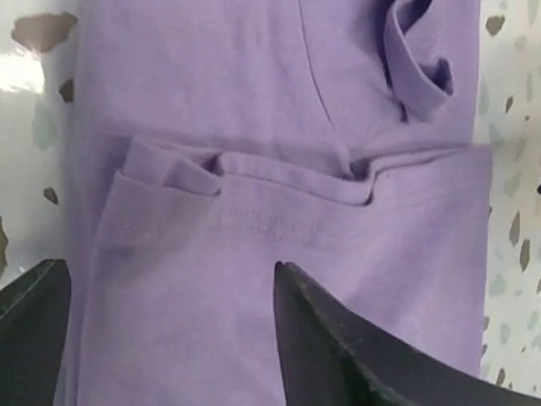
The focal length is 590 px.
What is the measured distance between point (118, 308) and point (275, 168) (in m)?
0.074

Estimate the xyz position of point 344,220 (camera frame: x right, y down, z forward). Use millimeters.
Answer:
(29, 7, 245)

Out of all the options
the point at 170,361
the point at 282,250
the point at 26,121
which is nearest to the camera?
the point at 26,121

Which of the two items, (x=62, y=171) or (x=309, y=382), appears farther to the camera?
(x=62, y=171)

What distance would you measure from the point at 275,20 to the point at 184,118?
0.054m

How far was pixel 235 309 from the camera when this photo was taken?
8.55 inches

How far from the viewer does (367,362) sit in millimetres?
87

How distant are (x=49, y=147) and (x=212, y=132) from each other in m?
0.056

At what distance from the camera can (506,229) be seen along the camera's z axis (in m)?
0.371

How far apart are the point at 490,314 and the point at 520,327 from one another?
0.042 m

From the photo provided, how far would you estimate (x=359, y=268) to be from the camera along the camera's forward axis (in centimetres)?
26.0

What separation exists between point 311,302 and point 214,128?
10.5 cm

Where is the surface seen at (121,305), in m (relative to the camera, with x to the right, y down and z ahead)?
(-0.047, 0.033, 0.186)

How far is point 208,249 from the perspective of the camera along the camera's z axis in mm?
204

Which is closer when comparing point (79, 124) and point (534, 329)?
point (79, 124)

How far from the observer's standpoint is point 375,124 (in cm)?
26.3

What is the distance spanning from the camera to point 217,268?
0.685 feet

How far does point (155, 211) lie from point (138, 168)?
15 mm

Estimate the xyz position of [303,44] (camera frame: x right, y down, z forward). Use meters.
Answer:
(0.012, -0.061, 0.227)

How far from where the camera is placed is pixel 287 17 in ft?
0.721

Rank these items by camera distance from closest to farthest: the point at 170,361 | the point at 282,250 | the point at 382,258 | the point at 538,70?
1. the point at 170,361
2. the point at 282,250
3. the point at 382,258
4. the point at 538,70

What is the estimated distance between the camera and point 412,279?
28.2 centimetres

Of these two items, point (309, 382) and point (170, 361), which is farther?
point (170, 361)
